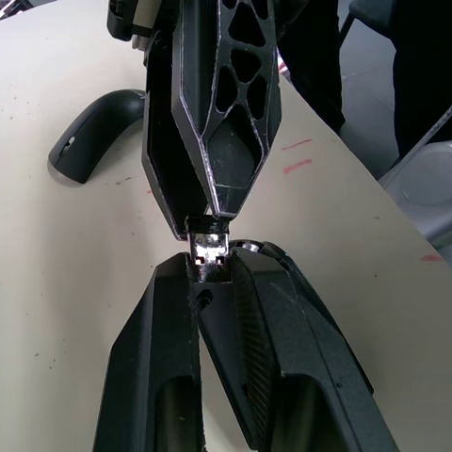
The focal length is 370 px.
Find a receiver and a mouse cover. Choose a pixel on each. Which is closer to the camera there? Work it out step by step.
Receiver: at (206, 252), depth: about 10.1 cm
Mouse cover: at (96, 132), depth: about 29.4 cm
Depths: 10.1 < 29.4
Closer to the camera: receiver
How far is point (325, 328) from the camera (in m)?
0.07
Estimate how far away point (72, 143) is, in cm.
29.3
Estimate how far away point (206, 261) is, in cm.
10.1
